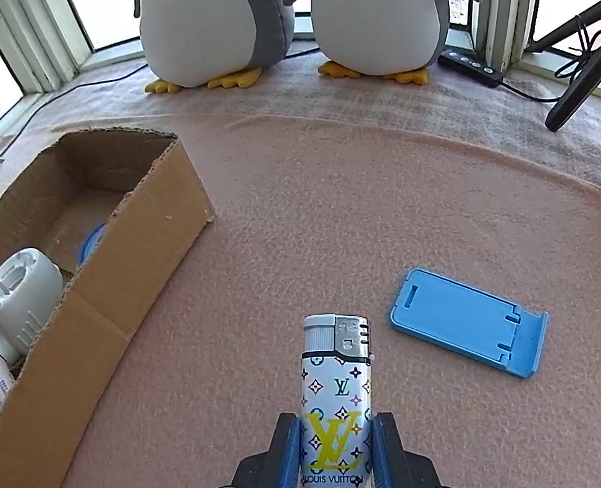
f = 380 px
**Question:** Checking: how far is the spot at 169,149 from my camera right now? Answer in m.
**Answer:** 0.20 m

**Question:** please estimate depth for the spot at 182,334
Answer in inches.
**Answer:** 8 in

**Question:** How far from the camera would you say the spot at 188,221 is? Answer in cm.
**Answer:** 23 cm

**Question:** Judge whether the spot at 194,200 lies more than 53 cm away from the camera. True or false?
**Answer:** false

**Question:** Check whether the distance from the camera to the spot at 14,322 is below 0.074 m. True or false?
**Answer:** false

